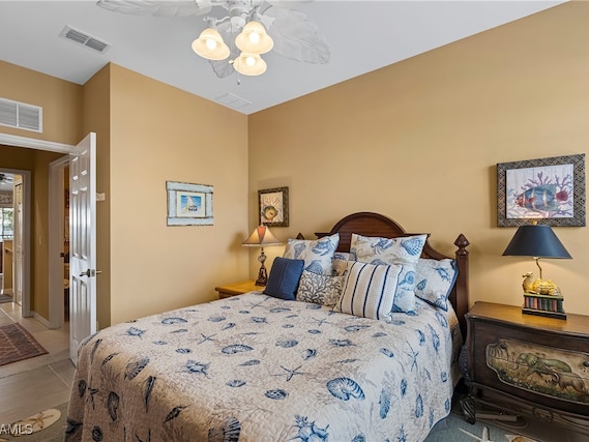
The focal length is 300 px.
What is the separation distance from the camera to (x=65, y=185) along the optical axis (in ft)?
16.1

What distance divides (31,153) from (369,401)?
5542 millimetres

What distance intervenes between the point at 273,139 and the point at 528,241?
2.74 metres

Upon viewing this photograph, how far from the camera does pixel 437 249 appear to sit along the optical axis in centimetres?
251

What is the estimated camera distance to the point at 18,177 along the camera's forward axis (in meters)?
4.76

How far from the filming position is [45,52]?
2.50m

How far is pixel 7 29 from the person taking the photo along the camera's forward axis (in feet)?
7.30

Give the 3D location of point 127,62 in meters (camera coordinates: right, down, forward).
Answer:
(-1.49, -1.42, 2.69)

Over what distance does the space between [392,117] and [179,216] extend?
2.34 m

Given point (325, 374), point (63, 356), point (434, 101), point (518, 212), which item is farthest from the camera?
point (63, 356)

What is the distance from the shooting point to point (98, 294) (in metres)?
2.81

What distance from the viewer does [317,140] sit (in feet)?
10.8

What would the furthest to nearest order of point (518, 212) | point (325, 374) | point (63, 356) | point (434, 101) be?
point (63, 356) > point (434, 101) > point (518, 212) > point (325, 374)

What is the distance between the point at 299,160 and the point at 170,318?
2.17m

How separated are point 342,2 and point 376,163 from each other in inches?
52.5

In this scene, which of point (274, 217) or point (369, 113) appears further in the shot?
point (274, 217)

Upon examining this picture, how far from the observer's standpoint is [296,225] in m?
3.46

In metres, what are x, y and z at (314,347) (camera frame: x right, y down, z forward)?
(0.10, 0.63, 1.51)

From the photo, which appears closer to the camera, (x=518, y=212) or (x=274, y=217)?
(x=518, y=212)

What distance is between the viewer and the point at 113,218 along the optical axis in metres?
2.66

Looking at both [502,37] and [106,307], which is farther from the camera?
[106,307]

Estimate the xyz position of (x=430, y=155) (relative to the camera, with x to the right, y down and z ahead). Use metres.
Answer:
(1.15, -0.55, 2.56)

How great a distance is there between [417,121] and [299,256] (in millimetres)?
1564
